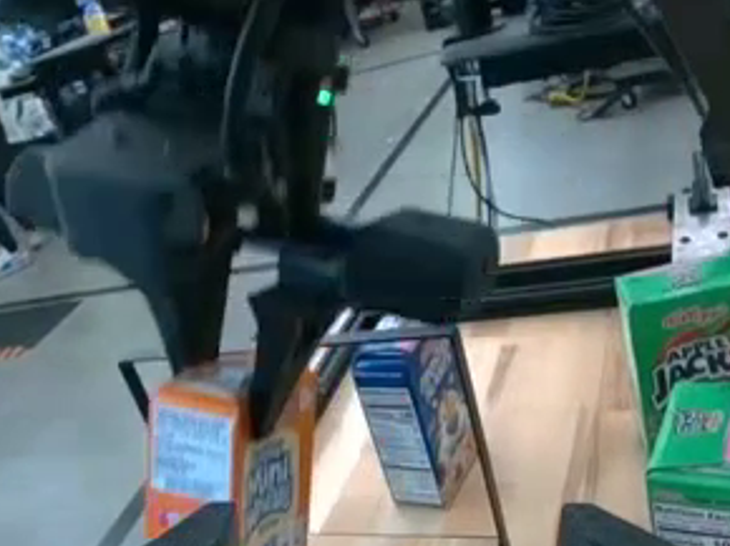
If I flick the green cereal box @ (690, 303) sideways toward whichever left-or-right border of the image is farthest, does it go right or left?
left
If I push the green cereal box @ (690, 303) from its left side, will it move toward the centre or away from the centre of the photo?
away from the centre
